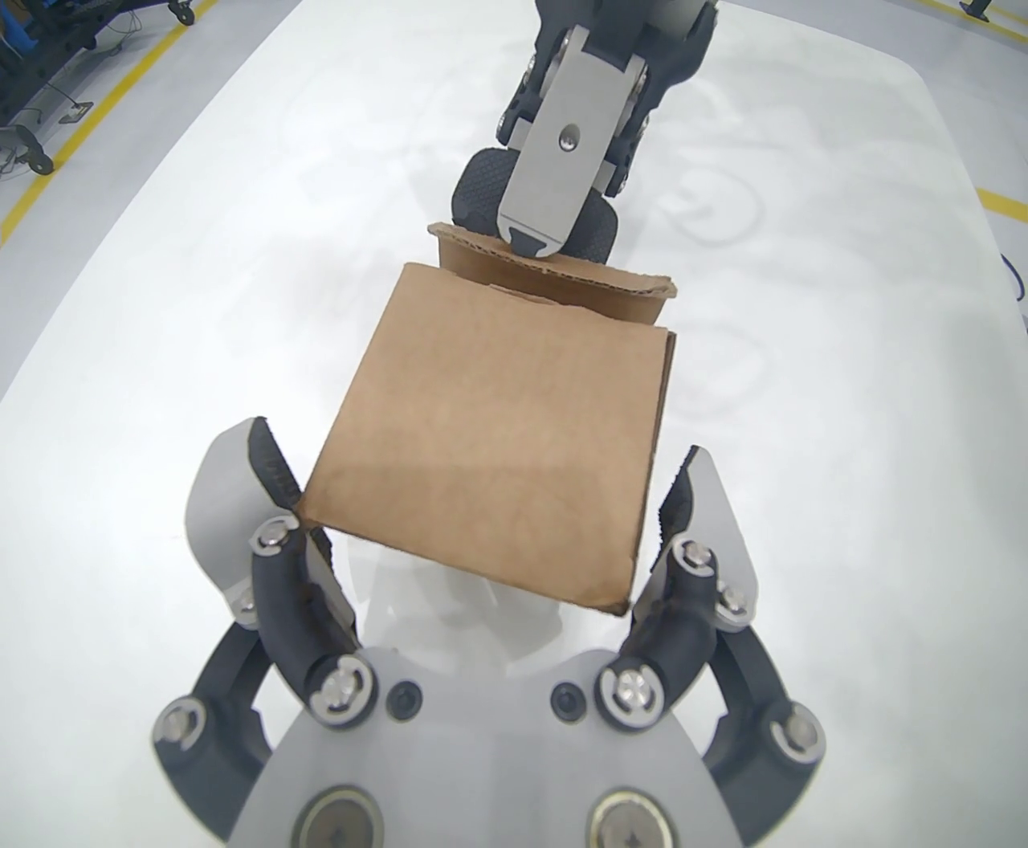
**How much is the width of the brown cardboard carton? In millimeters, please.**
81 mm

